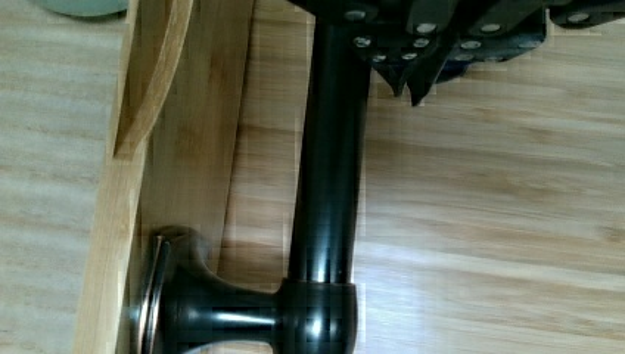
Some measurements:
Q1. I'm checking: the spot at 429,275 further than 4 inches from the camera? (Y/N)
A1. Y

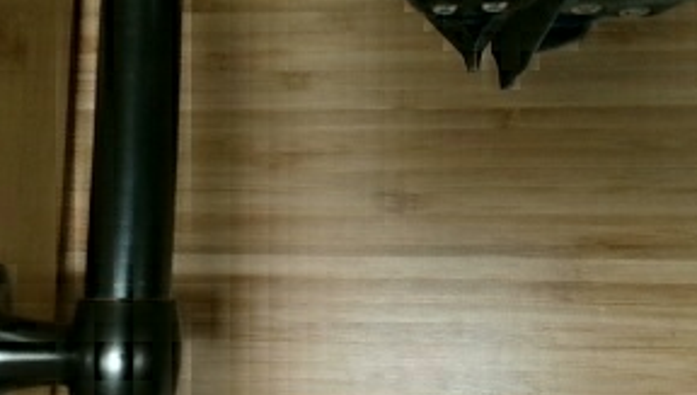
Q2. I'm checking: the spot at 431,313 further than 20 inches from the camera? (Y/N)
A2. N

